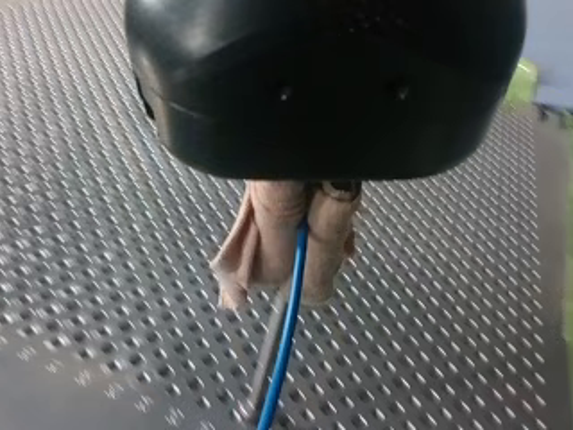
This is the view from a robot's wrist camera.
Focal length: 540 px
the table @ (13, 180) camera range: 45.1 cm
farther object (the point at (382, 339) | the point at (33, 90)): the point at (33, 90)
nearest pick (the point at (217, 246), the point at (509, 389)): the point at (509, 389)
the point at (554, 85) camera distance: 82.6 cm
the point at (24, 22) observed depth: 71.2 cm
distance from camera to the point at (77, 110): 56.2 cm
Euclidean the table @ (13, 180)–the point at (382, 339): 32.6 cm
